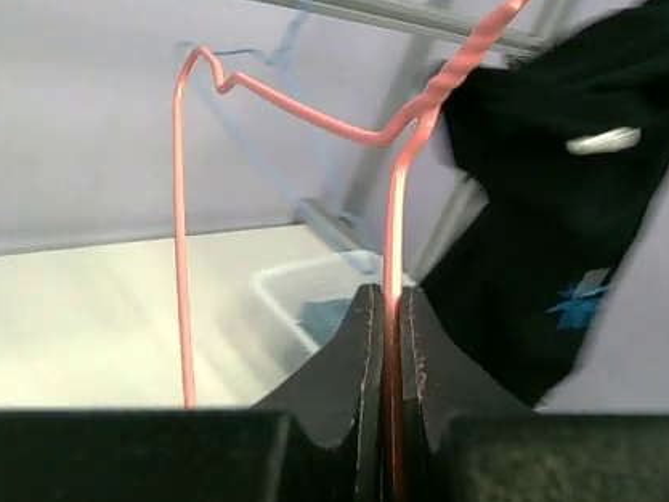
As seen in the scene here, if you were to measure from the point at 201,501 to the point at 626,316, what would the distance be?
0.998 metres

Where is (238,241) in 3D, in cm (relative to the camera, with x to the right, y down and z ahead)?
(-16.6, -1.8, 112.7)

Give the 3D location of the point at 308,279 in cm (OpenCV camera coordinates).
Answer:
(-3.6, 4.2, 94.5)

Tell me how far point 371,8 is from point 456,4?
1.775ft

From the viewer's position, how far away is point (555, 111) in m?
0.406

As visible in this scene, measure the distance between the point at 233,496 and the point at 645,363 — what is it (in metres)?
1.010

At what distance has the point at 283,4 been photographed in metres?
0.565

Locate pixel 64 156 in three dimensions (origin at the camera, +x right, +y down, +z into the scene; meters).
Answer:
(-0.367, -0.131, 0.895)

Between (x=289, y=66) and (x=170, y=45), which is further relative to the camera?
(x=289, y=66)

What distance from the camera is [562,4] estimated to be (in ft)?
2.780

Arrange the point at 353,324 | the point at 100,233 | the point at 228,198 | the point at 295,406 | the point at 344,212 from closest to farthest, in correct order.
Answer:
the point at 295,406 < the point at 353,324 < the point at 100,233 < the point at 228,198 < the point at 344,212

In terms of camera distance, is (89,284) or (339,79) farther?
(339,79)

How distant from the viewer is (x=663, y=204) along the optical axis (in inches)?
33.43

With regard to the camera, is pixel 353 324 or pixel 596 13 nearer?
pixel 353 324

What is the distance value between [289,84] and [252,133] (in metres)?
0.105

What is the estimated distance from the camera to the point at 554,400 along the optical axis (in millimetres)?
1027

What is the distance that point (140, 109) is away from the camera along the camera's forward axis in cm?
91.7

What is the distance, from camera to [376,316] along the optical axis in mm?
121

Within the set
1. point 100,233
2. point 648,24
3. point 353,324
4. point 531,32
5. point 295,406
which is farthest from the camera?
point 100,233

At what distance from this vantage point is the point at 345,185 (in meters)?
1.316

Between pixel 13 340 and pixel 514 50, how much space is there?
730 mm

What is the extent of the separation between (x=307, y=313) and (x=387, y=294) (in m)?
0.706

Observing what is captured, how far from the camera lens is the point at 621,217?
422 mm
